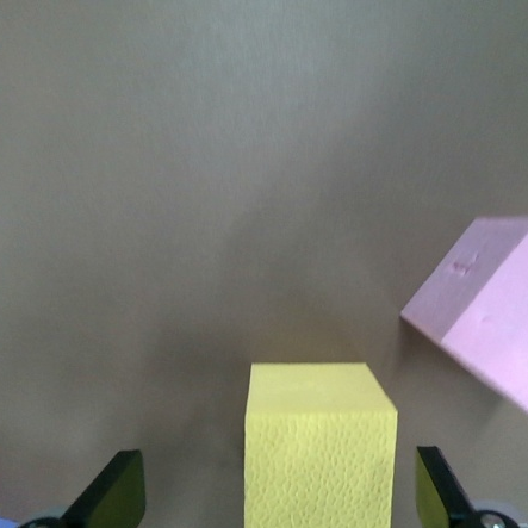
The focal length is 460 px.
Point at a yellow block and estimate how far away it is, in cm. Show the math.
Pixel: (322, 420)
Edges: (246, 457), (393, 457)
Span in pixels = 393 - 246 = 147 px
Real span ≈ 5.8 cm
Depth = focal length × real span / span in pixels = 460 × 5.8 / 147 = 18.1 cm
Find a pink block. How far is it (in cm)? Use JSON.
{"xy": [513, 303], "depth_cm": 18.4}
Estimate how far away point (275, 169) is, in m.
0.22
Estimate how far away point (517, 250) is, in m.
0.18
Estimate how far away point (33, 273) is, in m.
0.22
